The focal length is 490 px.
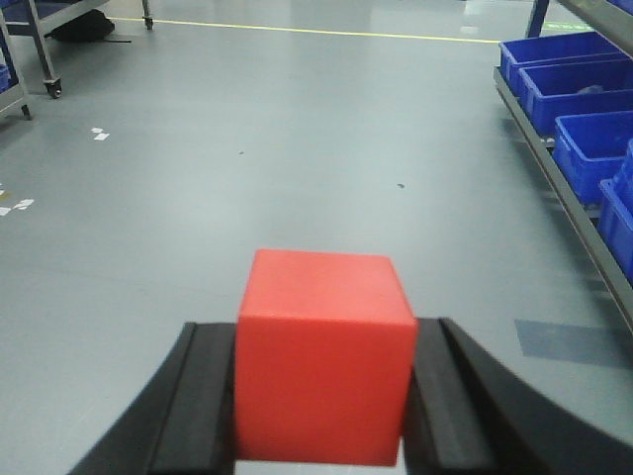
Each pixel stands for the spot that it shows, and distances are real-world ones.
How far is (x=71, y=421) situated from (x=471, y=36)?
11.518ft

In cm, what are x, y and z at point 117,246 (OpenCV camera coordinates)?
(-66.5, 8.4, 165.4)

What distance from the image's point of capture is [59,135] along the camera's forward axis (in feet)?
7.590

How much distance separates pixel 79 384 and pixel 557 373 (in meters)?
1.207

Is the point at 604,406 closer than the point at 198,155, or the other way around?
the point at 604,406

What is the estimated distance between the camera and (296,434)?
0.105 meters

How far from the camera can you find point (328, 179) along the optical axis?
2.012 m

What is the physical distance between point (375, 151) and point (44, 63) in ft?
5.837

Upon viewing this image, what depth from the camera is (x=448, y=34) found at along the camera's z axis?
366.3cm

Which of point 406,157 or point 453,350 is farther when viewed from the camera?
point 406,157

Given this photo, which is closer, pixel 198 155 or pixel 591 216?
pixel 591 216

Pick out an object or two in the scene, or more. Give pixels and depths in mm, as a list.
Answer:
- red block (321, 361): 97 mm

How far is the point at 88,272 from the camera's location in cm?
155.4

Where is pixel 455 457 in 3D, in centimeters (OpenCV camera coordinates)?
(2.4, 4.0, 8.4)

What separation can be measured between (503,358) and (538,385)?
0.101 m

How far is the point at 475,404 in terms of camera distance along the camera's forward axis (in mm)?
94

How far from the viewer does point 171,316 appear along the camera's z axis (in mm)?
1408

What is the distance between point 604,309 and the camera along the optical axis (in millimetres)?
1454
